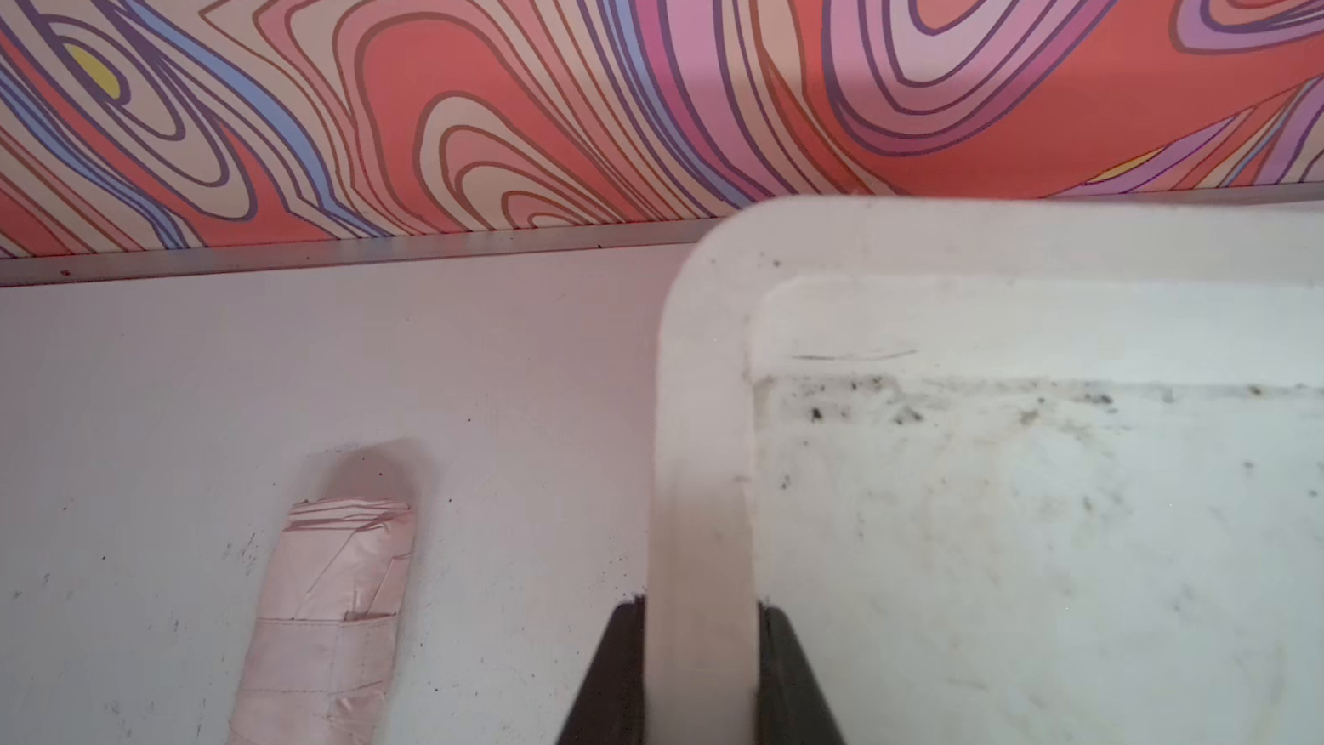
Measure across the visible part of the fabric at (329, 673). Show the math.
Physical span ~ 6.7 cm
Opposite edges: (247, 655), (387, 687)
Apparent span = sqrt((387 - 247)**2 + (687 - 655)**2) = 144 px
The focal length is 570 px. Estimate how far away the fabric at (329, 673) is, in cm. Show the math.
Distance = focal length * physical span / apparent span = 570 * 6.7 / 144 = 26.5 cm
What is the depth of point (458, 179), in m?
0.402
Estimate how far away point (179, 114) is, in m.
0.338
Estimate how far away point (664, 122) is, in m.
0.377
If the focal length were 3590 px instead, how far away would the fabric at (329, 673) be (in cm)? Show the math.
Distance = focal length * physical span / apparent span = 3590 * 6.7 / 144 = 167.0 cm
